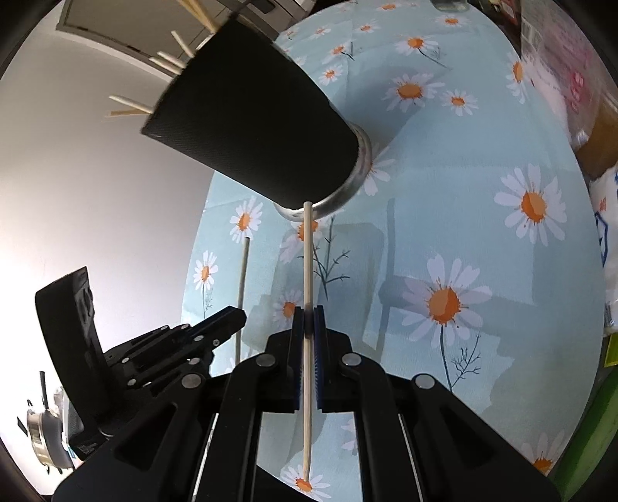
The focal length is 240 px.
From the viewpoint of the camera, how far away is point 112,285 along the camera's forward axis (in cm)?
95.6

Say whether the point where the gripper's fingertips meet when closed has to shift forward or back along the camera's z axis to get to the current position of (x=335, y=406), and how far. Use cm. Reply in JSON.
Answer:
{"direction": "back", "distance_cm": 6.3}

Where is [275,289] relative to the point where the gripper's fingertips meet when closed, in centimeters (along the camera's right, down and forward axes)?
(-3.1, -0.5, 9.8)

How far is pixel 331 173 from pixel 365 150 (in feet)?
0.15

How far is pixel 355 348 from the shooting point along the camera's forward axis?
166mm

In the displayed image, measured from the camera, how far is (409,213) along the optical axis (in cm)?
16.4

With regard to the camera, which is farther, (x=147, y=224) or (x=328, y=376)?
(x=147, y=224)

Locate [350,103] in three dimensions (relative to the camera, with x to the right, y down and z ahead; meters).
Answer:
(0.050, -0.173, 0.224)

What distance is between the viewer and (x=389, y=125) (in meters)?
0.19

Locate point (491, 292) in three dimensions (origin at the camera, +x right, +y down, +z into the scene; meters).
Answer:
(0.118, 0.023, 0.117)

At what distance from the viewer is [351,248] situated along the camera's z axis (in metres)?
0.19

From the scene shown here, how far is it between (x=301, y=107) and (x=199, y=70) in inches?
2.78

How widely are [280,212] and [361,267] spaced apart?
0.11 m

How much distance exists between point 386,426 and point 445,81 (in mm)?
273

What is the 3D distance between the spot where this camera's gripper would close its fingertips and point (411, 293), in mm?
75

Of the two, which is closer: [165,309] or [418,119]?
[418,119]

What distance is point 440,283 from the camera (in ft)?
0.46

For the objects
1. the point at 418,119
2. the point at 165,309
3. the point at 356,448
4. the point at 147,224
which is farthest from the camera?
the point at 165,309

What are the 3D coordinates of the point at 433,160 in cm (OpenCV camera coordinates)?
(10.2, -7.6, 15.8)

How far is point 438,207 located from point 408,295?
68 millimetres

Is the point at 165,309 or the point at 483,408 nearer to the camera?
the point at 483,408

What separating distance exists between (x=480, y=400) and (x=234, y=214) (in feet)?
1.06

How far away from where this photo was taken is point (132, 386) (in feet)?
0.33

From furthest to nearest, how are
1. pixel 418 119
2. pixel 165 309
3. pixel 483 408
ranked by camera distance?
pixel 165 309 > pixel 418 119 > pixel 483 408

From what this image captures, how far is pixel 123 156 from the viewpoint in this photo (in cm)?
95.5

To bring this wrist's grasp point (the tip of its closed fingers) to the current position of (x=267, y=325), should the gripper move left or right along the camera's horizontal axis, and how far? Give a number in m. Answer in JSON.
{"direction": "left", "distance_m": 0.039}

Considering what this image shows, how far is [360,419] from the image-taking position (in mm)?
55
